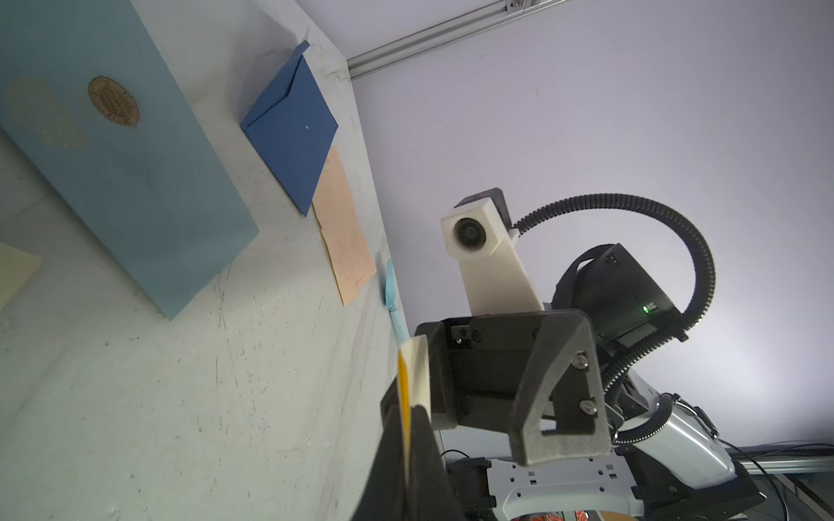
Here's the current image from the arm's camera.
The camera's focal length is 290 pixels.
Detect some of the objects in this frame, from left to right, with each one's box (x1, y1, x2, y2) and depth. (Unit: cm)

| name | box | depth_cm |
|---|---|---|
| dark blue envelope | [241, 41, 338, 216] | 35.5 |
| cyan plastic object | [384, 259, 410, 345] | 61.0 |

